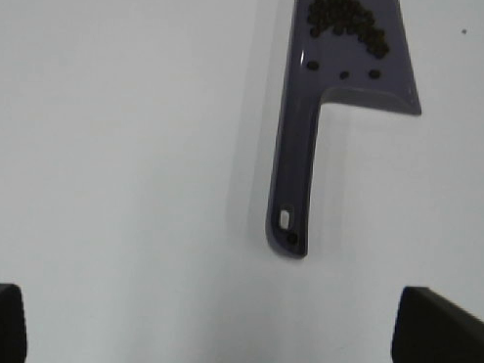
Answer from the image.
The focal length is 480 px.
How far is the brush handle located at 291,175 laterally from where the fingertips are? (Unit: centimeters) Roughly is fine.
6 centimeters right
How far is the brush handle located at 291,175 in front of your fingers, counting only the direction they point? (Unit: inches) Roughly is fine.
Approximately 10 inches
